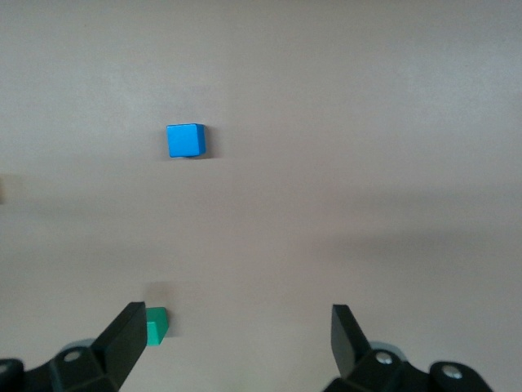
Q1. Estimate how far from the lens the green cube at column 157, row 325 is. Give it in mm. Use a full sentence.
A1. Looking through the camera, the green cube at column 157, row 325 is about 570 mm away.

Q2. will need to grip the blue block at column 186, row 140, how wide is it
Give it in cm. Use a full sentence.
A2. The real width of the blue block at column 186, row 140 is roughly 6.3 cm.

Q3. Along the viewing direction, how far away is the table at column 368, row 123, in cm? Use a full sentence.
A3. The depth of the table at column 368, row 123 is 52.1 cm.

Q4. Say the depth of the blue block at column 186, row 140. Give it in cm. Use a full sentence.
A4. From where the picture was taken, the blue block at column 186, row 140 is about 48.9 cm away.

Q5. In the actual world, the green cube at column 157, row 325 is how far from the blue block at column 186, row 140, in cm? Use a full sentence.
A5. The 3D distance between the green cube at column 157, row 325 and the blue block at column 186, row 140 comes to 34.0 cm.

